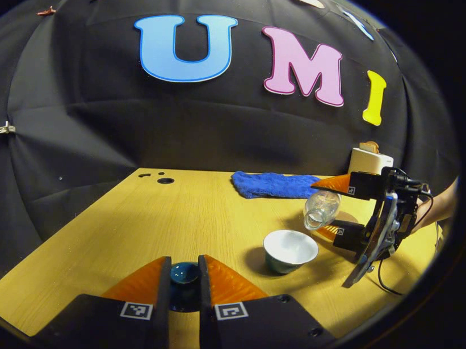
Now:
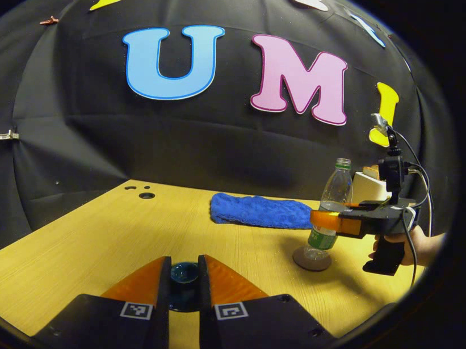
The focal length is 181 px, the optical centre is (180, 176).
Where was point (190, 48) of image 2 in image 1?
[206, 35]
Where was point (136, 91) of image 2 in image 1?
[152, 74]
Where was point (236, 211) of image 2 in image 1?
[263, 186]
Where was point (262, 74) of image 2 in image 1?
[273, 61]
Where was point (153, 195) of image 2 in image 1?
[172, 180]
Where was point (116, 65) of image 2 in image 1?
[127, 50]
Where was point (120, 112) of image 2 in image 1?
[132, 96]
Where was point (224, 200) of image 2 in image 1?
[245, 177]
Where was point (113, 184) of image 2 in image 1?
[123, 174]
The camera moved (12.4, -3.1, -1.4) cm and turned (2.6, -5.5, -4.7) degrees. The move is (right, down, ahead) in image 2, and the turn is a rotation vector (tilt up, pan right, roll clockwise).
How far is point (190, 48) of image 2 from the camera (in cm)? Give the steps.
In image 1: (206, 35)
Lens distortion: too large to triangulate
Depth by eye ≈ 42.2 cm
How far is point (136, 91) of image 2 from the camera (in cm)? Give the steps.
In image 1: (152, 74)
Lens distortion: too large to triangulate
Depth by eye ≈ 50.5 cm
